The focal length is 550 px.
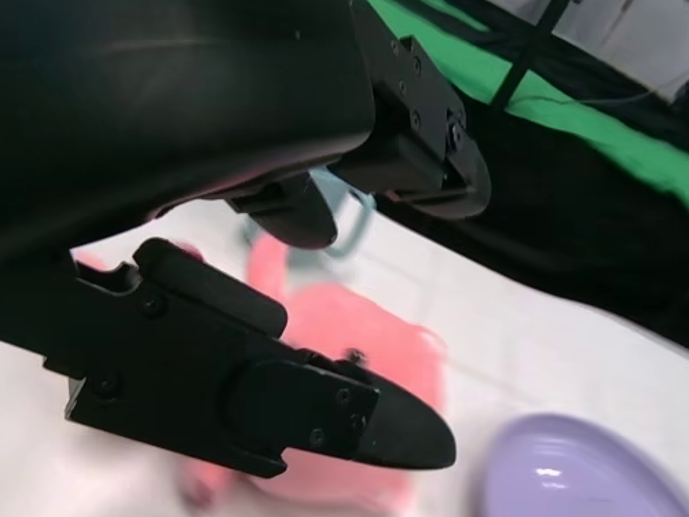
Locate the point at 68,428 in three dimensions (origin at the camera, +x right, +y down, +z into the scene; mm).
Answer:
(-146, 90, 294)

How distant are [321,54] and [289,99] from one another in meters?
0.010

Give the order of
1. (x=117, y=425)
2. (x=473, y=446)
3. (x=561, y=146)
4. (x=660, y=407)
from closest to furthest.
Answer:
(x=117, y=425)
(x=473, y=446)
(x=660, y=407)
(x=561, y=146)

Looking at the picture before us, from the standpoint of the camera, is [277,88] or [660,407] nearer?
[277,88]

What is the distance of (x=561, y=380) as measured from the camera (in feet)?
1.575

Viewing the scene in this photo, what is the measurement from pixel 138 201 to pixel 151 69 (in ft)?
0.049

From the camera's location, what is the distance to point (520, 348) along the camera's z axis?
49.7 centimetres

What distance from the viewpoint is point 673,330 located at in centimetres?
83.2

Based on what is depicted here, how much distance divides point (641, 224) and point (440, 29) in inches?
18.52

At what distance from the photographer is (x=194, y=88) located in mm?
63

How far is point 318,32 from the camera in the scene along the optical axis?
0.079 meters

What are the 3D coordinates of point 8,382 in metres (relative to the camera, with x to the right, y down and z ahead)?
(-0.180, 0.067, 0.302)

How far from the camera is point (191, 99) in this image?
0.206 ft

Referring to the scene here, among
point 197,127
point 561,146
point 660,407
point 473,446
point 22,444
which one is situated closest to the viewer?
point 197,127

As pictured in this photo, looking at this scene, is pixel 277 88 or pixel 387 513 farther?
pixel 387 513

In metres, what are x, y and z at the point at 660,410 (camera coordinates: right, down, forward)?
(0.301, 0.145, 0.491)

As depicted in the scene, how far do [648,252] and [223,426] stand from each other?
85.3 cm

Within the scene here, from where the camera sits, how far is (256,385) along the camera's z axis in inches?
3.86

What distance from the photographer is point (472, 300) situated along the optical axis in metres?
0.532

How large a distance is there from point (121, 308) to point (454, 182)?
0.091m

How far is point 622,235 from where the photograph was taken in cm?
80.1

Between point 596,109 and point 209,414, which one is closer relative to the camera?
point 209,414

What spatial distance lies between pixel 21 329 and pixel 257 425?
0.040 m
